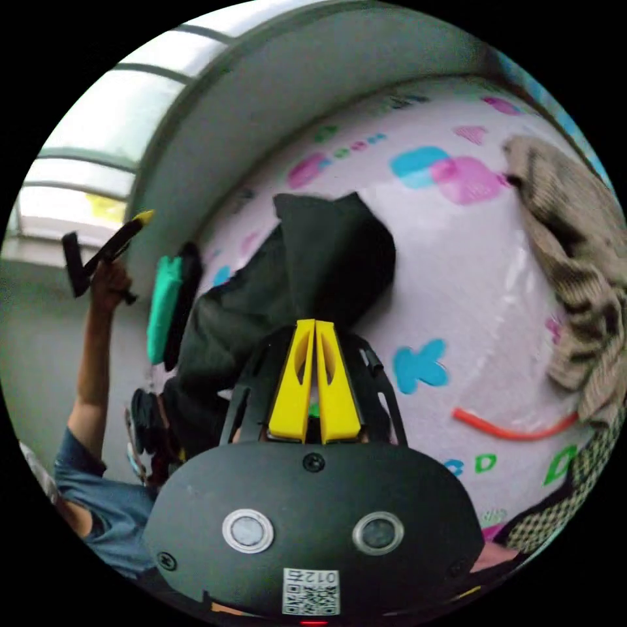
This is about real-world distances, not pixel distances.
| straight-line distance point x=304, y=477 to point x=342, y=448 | 14 mm. |
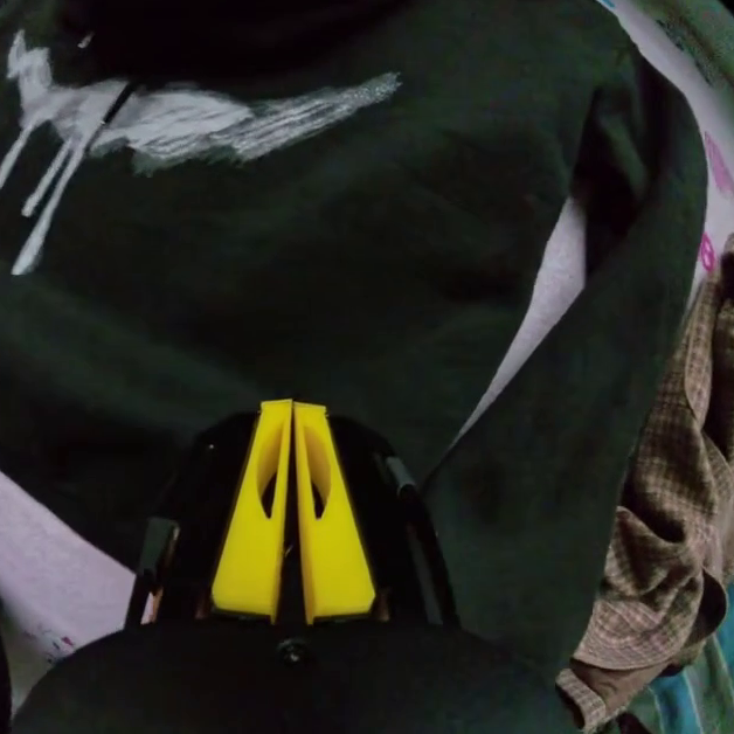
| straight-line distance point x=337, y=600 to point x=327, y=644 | 14 mm. |
